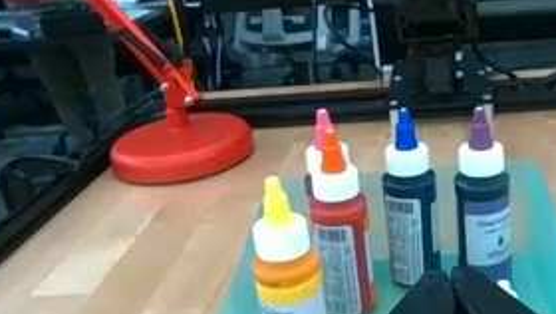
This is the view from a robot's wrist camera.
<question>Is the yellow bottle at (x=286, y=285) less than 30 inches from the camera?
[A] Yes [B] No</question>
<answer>[A] Yes</answer>
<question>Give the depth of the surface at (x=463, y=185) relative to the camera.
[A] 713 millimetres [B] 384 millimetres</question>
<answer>[B] 384 millimetres</answer>
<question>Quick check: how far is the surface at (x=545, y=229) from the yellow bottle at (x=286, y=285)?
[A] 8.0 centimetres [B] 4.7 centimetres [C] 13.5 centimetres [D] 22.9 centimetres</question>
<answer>[D] 22.9 centimetres</answer>
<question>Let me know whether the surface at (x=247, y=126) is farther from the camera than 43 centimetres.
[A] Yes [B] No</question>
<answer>[A] Yes</answer>
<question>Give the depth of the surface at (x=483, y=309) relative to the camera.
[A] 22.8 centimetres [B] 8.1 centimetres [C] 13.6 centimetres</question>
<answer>[B] 8.1 centimetres</answer>
